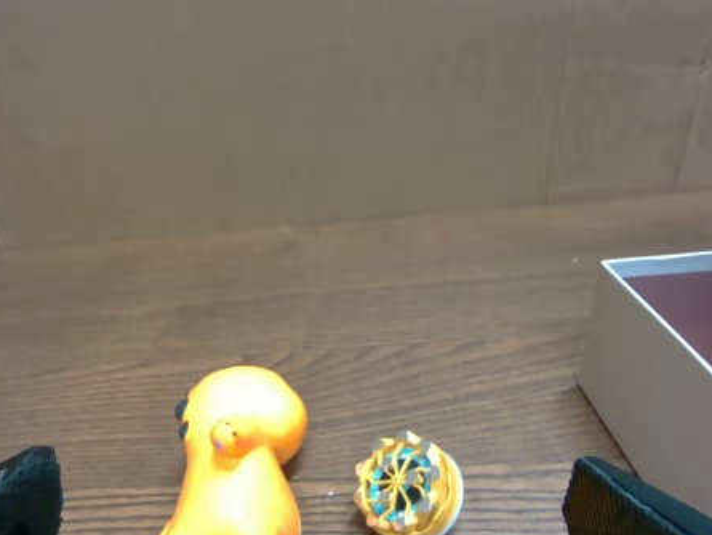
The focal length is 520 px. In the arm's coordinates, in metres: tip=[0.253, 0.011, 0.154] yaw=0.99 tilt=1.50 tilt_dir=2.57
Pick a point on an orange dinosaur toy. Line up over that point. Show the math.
Orange dinosaur toy: pixel (231, 534)
Spot straight below the gripper: below the picture
Gap right in the picture ≈ -0.041 m
Gap up in the picture ≈ 0.061 m
Picture right, in the arm's axes = (cos(yaw), sin(yaw)) = (cos(0.99), sin(0.99)) = (0.549, 0.836)
Picture up, in the arm's axes = (-sin(yaw), cos(yaw)) = (-0.836, 0.549)
Move = gap right × picture right + gap up × picture up = -0.041 × (0.549, 0.836) + 0.061 × (-0.836, 0.549) = (-0.074, -0.001) m
Target = tip + move = (0.253, 0.011) + (-0.074, -0.001) = (0.179, 0.010) m
Length of the move = √((-0.074)² + (-0.001)²) = 0.074 m
Lined up before the move (within 0.02 m)? 0.074 ≥ 0.02, so no
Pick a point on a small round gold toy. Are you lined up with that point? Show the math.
Small round gold toy: pixel (408, 495)
Spot straight below the gripper: below the picture
Gap right in the picture ≈ 0.033 m
Gap up in the picture ≈ 0.098 m
Picture right, in the arm's axes = (cos(yaw), sin(yaw)) = (cos(0.99), sin(0.99)) = (0.549, 0.836)
Picture up, in the arm's axes = (-sin(yaw), cos(yaw)) = (-0.836, 0.549)
Move = gap right × picture right + gap up × picture up = 0.033 × (0.549, 0.836) + 0.098 × (-0.836, 0.549) = (-0.064, 0.081) m
Target = tip + move = (0.253, 0.011) + (-0.064, 0.081) = (0.189, 0.092) m
Length of the move = √((-0.064)² + 0.081²) = 0.103 m
Lined up (within 0.02 m)? 0.103 ≥ 0.02, so no
